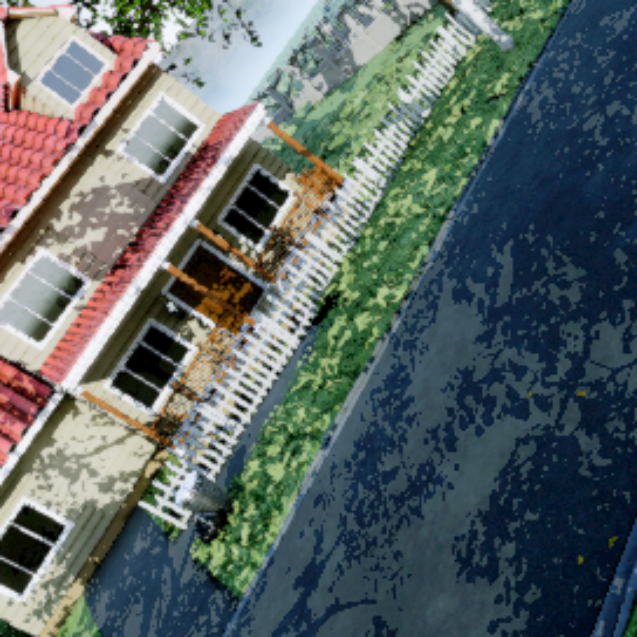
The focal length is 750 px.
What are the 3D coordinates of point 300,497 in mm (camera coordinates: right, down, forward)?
(-244, 2839, 12229)

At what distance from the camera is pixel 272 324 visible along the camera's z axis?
54.3 feet

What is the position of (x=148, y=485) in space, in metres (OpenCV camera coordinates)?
(-4.24, 4.20, 19.66)

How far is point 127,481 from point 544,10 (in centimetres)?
1514

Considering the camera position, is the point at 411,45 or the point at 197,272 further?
the point at 411,45

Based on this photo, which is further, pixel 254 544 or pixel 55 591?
pixel 55 591

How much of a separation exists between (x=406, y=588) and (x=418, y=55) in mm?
19395

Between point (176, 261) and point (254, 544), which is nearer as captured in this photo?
point (254, 544)

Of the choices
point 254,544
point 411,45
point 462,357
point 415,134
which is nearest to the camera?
point 462,357

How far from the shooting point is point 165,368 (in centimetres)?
1910

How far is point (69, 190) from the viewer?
18.4 m

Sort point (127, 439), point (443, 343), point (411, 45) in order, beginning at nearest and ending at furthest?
point (443, 343), point (127, 439), point (411, 45)

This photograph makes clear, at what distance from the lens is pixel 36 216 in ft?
59.5

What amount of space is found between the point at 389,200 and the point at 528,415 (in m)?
9.62

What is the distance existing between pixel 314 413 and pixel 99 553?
8.72 metres

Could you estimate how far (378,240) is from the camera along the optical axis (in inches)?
624

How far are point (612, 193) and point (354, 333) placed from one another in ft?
19.1

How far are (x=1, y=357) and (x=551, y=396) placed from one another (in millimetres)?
15460

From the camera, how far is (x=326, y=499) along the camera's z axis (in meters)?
11.3

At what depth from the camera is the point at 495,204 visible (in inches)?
487

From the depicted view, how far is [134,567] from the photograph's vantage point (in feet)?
54.9

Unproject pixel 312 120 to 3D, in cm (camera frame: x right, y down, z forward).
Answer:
(-21, -957, 3565)

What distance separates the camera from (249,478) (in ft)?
46.6
